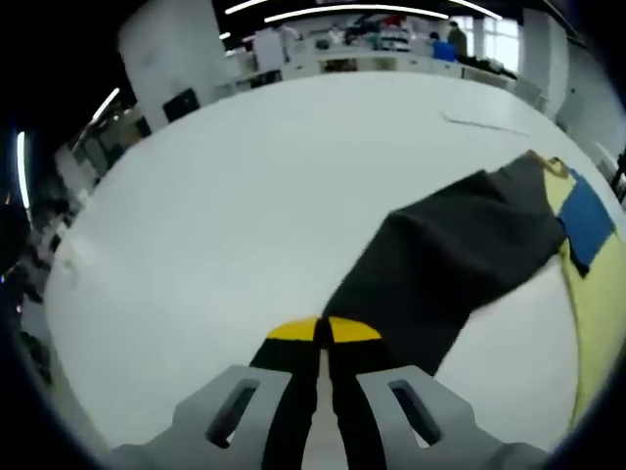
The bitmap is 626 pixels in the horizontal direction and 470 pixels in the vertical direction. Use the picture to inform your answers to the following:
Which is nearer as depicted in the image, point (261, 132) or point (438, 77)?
point (261, 132)

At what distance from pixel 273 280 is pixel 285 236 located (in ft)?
0.14

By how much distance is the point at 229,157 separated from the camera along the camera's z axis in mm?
314

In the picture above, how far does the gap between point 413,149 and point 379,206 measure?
0.12m

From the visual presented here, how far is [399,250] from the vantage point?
0.15 metres

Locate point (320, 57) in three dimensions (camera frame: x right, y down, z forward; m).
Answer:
(-0.005, -1.744, 1.569)

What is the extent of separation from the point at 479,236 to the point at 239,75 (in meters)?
2.43

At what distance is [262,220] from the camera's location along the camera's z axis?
200 millimetres

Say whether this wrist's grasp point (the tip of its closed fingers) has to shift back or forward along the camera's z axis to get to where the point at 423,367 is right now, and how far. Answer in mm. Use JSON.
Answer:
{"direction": "back", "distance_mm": 30}

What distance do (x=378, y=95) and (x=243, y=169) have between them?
1.231 ft

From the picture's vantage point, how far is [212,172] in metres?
0.29

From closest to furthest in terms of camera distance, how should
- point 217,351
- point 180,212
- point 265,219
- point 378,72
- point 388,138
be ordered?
point 217,351
point 265,219
point 180,212
point 388,138
point 378,72

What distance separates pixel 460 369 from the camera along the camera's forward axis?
0.09 m

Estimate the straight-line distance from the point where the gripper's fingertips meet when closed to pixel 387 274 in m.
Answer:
0.05

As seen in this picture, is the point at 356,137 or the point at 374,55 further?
the point at 374,55

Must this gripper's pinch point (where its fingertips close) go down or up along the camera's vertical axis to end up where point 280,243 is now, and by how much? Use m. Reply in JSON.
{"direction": "up", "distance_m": 0.039}

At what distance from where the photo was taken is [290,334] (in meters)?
0.09

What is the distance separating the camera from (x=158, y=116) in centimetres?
167.2

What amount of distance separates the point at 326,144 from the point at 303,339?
25.8 centimetres

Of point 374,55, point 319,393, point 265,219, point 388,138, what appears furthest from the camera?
point 374,55

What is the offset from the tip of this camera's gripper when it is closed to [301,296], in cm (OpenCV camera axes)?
(-1.1, -0.3, 2.1)

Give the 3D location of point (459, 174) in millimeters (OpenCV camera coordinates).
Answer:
(163, -65, 199)

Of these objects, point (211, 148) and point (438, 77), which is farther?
point (438, 77)

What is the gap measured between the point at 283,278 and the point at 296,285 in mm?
13

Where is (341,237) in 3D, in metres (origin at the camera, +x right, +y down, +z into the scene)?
(0.017, 0.006, 0.172)

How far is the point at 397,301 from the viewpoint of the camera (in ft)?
0.41

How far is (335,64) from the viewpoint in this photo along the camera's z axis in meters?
3.41
